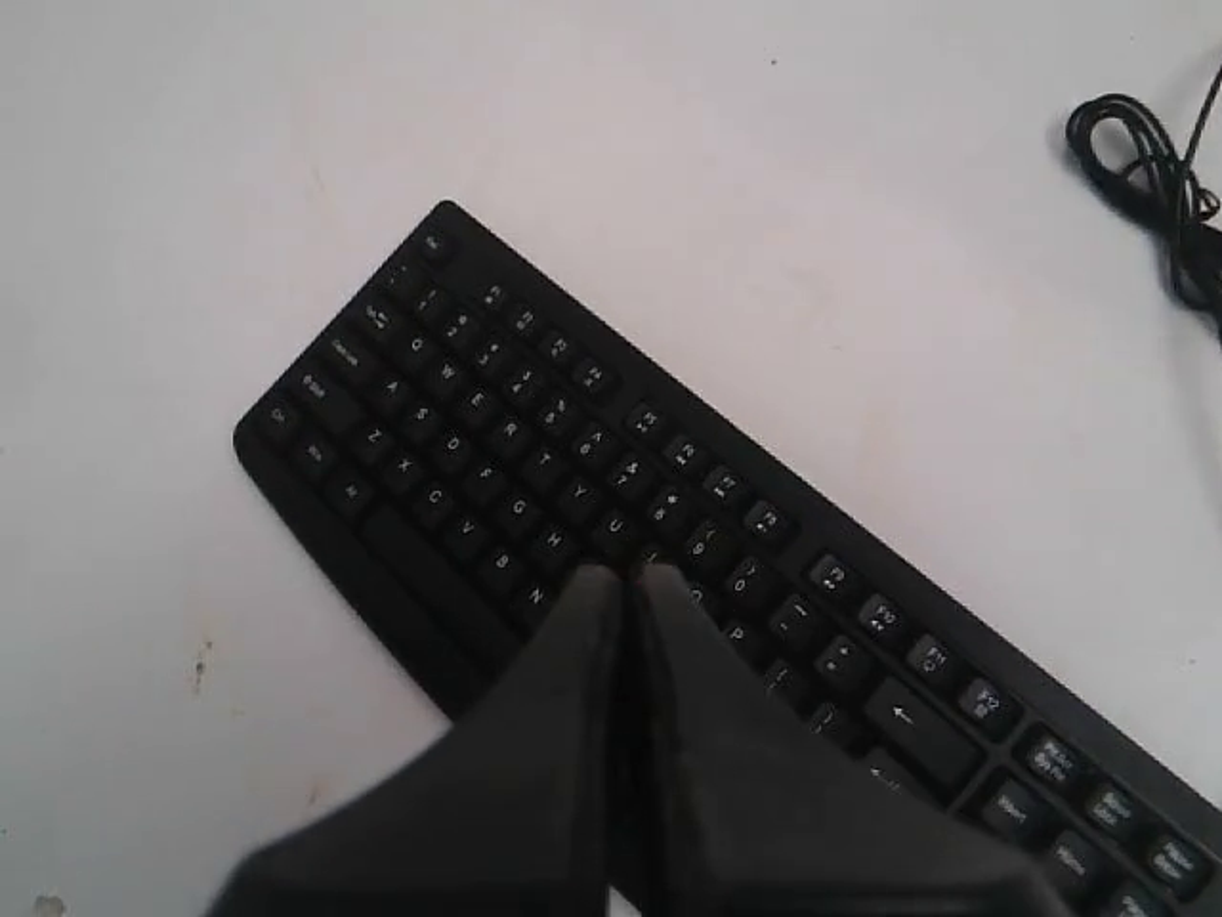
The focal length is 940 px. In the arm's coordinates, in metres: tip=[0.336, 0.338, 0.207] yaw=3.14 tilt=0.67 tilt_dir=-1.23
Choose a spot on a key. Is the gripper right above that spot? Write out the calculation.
Key: at (940, 749)
Going straight down, the gripper lands at: (761, 682)
Offset right in the picture ≈ 0.054 m
Offset up in the picture ≈ -0.018 m
Picture right, in the arm's axes = (cos(yaw), sin(yaw)) = (cos(3.14), sin(3.14)) = (-1.000, 0.002)
Picture up, in the arm's axes = (-sin(yaw), cos(yaw)) = (-0.002, -1.000)
Move = offset right × picture right + offset up × picture up = 0.054 × (-1.000, 0.002) + (-0.018) × (-0.002, -1.000) = (-0.054, 0.018) m
Goal = tip + move = (0.336, 0.338) + (-0.054, 0.018) = (0.282, 0.356) m
Length of the move = √((-0.054)² + 0.018²) = 0.057 m
Lined up (within 0.02 m)? 0.057 ≥ 0.02, so no
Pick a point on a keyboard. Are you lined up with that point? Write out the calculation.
Keyboard: at (468, 440)
Going straight down, the gripper lands at: (761, 682)
Offset right in the picture ≈ -0.107 m
Offset up in the picture ≈ 0.087 m
Picture right, in the arm's axes = (cos(yaw), sin(yaw)) = (cos(3.14), sin(3.14)) = (-1.000, 0.002)
Picture up, in the arm's axes = (-sin(yaw), cos(yaw)) = (-0.002, -1.000)
Move = offset right × picture right + offset up × picture up = -0.107 × (-1.000, 0.002) + 0.087 × (-0.002, -1.000) = (0.107, -0.087) m
Goal = tip + move = (0.336, 0.338) + (0.107, -0.087) = (0.443, 0.251) m
Length of the move = √(0.107² + (-0.087)²) = 0.138 m
Lined up (within 0.02 m)? 0.138 ≥ 0.02, so no
